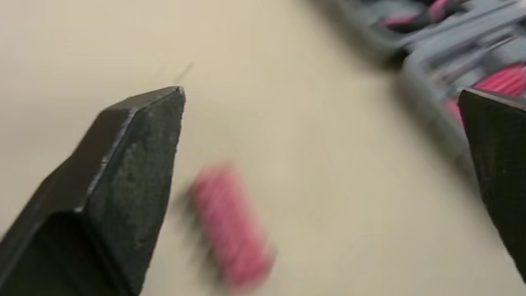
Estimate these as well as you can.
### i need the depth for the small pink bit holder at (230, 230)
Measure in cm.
16.9cm.

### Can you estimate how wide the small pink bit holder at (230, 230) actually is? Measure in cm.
2.3cm.

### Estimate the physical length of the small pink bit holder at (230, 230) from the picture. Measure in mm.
58mm.

